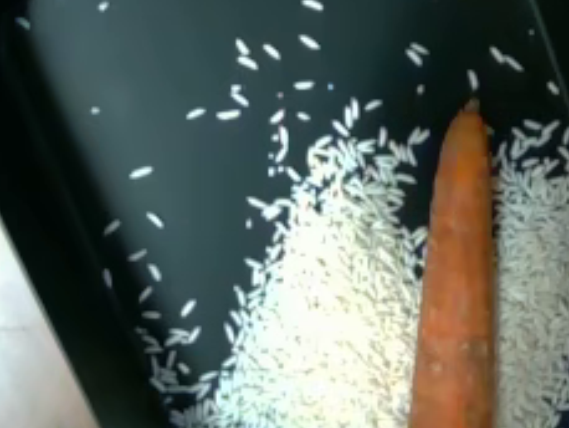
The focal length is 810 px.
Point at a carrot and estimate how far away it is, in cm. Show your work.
Location: (455, 362)
Opposite edges: (422, 301), (492, 308)
Size in pixels = sqrt((492 - 422)**2 + (308 - 301)**2) = 70 px
Actual size ~ 2.2 cm
Depth = focal length * actual size / size in pixels = 810 * 2.2 / 70 = 25.5 cm
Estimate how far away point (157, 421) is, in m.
0.268
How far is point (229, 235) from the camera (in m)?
0.266
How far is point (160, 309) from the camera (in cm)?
26.6
